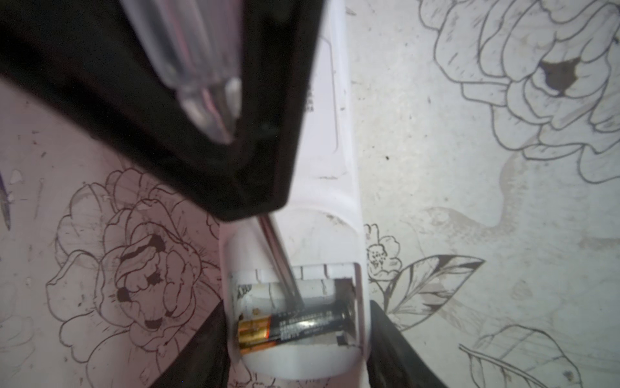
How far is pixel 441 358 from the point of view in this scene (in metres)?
0.095

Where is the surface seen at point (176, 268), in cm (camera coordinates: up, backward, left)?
(-3.5, -10.2, 5.7)

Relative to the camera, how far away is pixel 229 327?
0.273 ft

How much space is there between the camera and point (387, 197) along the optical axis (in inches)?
3.79

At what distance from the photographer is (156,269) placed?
0.336ft

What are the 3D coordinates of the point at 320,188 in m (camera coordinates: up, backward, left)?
(0.001, -0.080, -0.008)

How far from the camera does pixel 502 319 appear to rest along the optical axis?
9.4cm

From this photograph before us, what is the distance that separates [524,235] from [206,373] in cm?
13.2

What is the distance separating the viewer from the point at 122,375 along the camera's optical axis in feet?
0.341

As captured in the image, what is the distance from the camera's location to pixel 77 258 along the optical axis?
0.105 meters

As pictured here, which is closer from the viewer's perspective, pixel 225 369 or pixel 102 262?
pixel 225 369

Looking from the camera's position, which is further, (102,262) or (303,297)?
(102,262)

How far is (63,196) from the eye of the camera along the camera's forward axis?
0.105m

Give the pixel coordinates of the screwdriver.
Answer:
[201, 67]

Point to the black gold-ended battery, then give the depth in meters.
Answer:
(294, 327), 0.080 meters

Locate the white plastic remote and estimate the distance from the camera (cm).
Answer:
(328, 188), 8.0 cm

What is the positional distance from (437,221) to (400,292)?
3.3cm

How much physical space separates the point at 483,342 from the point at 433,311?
24mm
